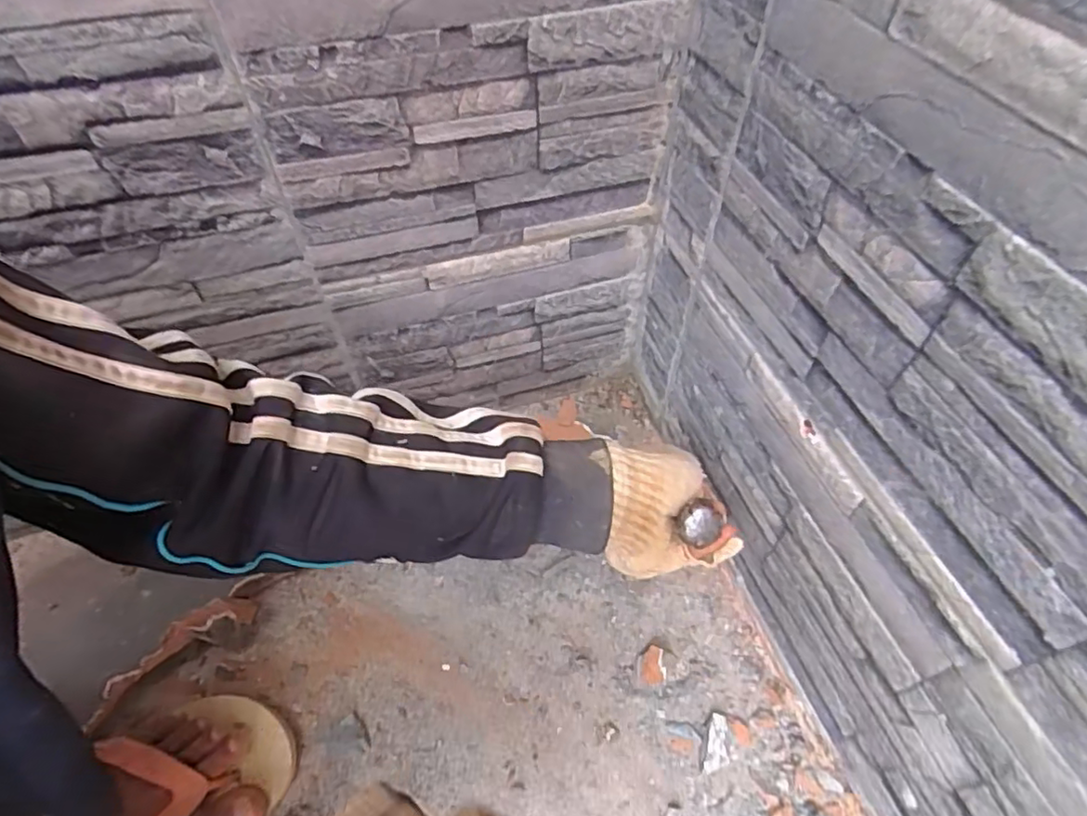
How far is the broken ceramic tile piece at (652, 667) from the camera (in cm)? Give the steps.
Edge pixels: (652, 644), (652, 685)
Actual span ≈ 3.2 cm
Span in the image = 685 − 644 = 41 px
Focal length ≈ 600 px
Distance from the camera = focal length × actual span / span in the image = 600 × 3.2 / 41 = 46.8 cm
